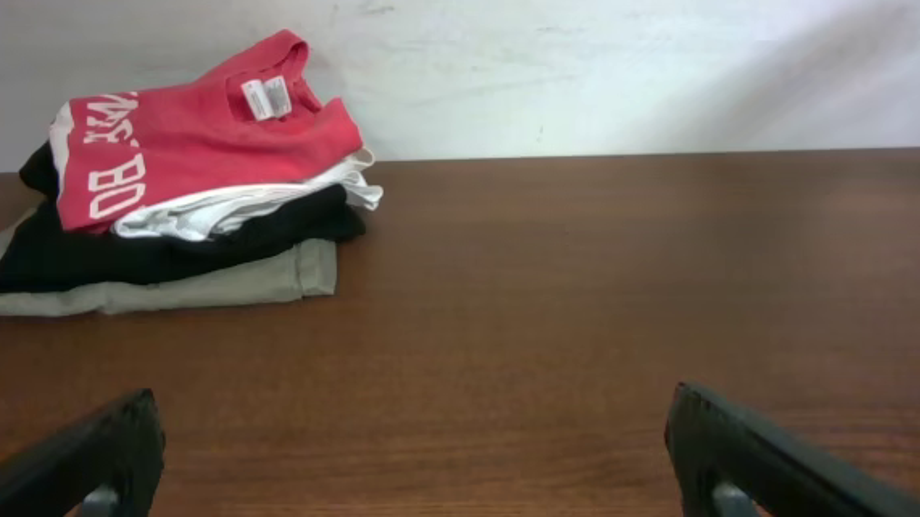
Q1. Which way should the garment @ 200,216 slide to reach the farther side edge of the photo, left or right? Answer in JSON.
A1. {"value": "right"}

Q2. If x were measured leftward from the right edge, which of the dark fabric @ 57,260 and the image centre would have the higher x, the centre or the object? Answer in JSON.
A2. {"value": "the object"}

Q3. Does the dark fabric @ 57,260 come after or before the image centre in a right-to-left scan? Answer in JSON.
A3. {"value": "after"}

